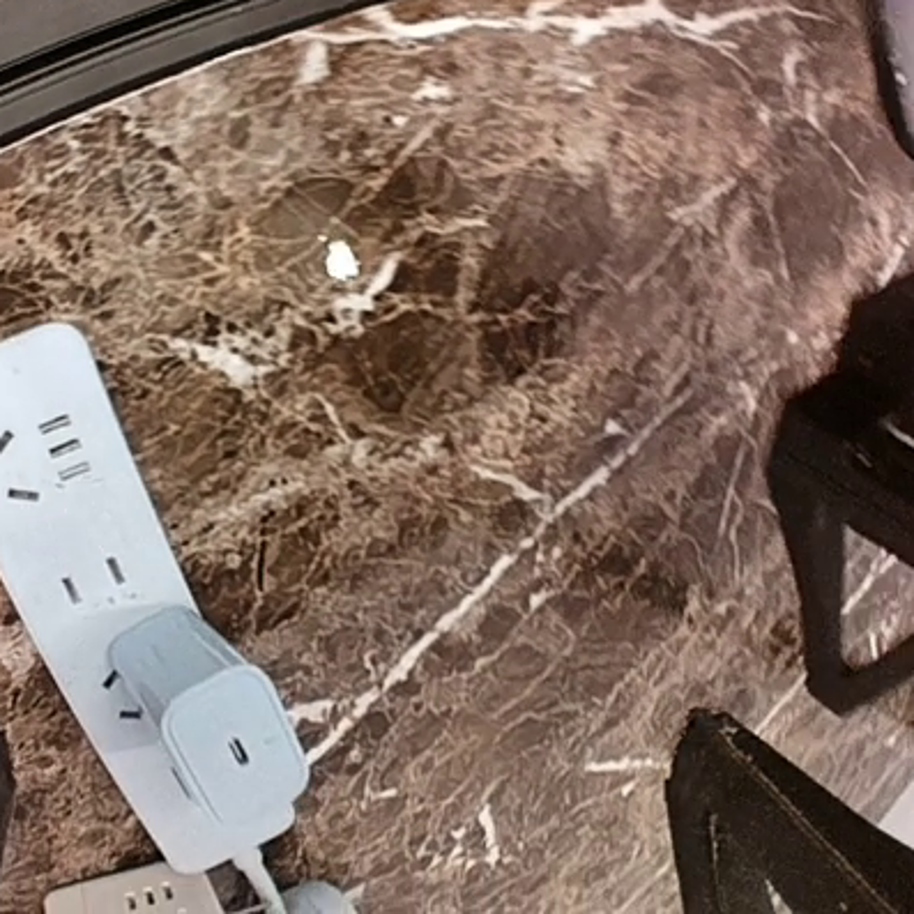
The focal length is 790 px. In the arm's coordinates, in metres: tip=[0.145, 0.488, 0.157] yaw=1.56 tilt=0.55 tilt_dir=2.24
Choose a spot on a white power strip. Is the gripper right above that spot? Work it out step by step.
White power strip: at (21, 417)
Spot straight below the gripper: (156, 525)
Gap right in the picture ~ -0.032 m
Gap up in the picture ~ 0.031 m
Picture right, in the arm's axes = (cos(yaw), sin(yaw)) = (cos(1.56), sin(1.56)) = (0.011, 1.000)
Picture up, in the arm's axes = (-sin(yaw), cos(yaw)) = (-1.000, 0.011)
Move = gap right * picture right + gap up * picture up = -0.032 * (0.011, 1.000) + 0.031 * (-1.000, 0.011) = (-0.031, -0.032) m
Goal = tip + move = (0.145, 0.488) + (-0.031, -0.032) = (0.114, 0.456) m
Length of the move = sqrt((-0.031)**2 + (-0.032)**2) = 0.045 m
Lined up (within 0.02 m)? 0.045 >= 0.02, so no
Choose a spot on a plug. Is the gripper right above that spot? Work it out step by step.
Plug: at (215, 707)
Spot straight below the gripper: (156, 525)
Gap right in the picture ~ 0.000 m
Gap up in the picture ~ -0.028 m
Picture right, in the arm's axes = (cos(yaw), sin(yaw)) = (cos(1.56), sin(1.56)) = (0.011, 1.000)
Picture up, in the arm's axes = (-sin(yaw), cos(yaw)) = (-1.000, 0.011)
Move = gap right * picture right + gap up * picture up = 0.000 * (0.011, 1.000) + (-0.028) * (-1.000, 0.011) = (0.028, 0.000) m
Goal = tip + move = (0.145, 0.488) + (0.028, 0.000) = (0.173, 0.488) m
Length of the move = sqrt(0.028**2 + 0.000**2) = 0.028 m
Lined up (within 0.02 m)? 0.028 >= 0.02, so no
